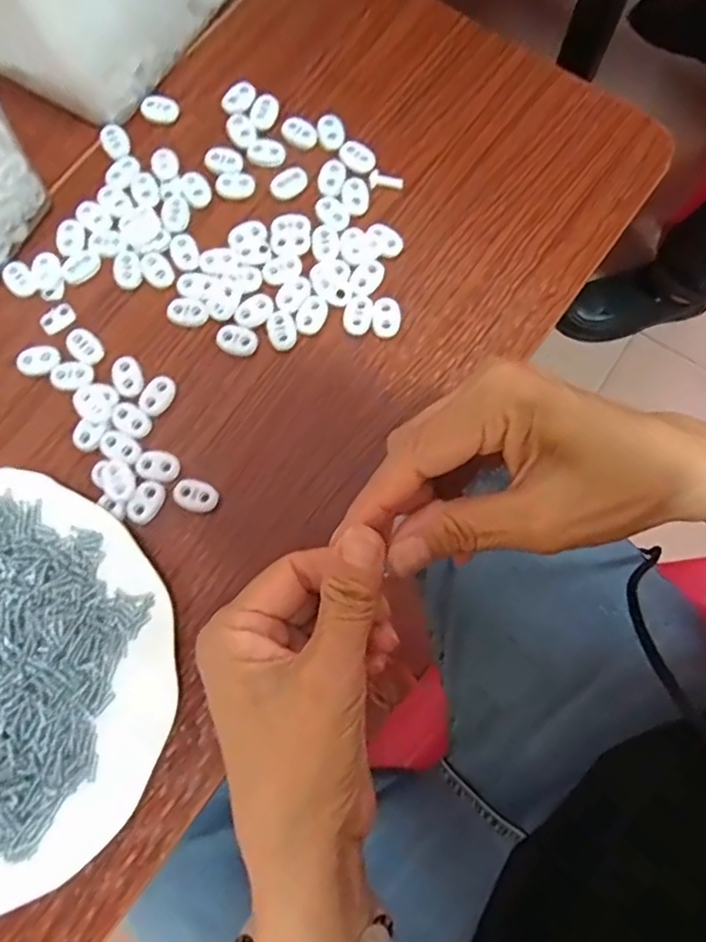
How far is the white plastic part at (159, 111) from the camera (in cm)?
37.0
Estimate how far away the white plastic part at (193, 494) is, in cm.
30.9
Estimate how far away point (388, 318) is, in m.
0.331
